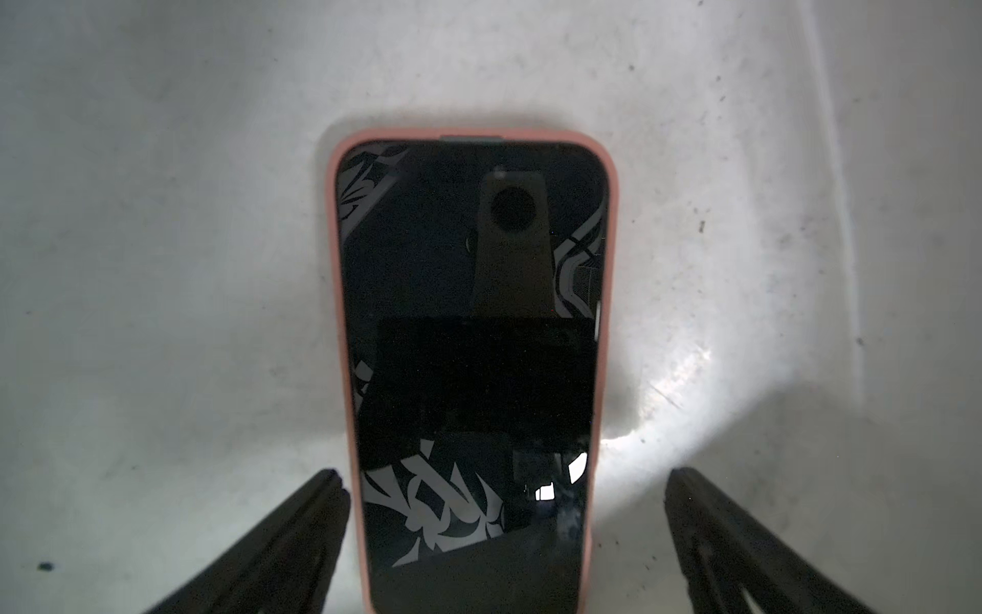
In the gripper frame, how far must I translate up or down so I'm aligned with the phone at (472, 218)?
Shift 6.5 cm up.
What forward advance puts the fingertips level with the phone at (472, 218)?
2.4 cm in the pointing direction.
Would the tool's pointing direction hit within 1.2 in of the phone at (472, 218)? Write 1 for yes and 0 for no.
0
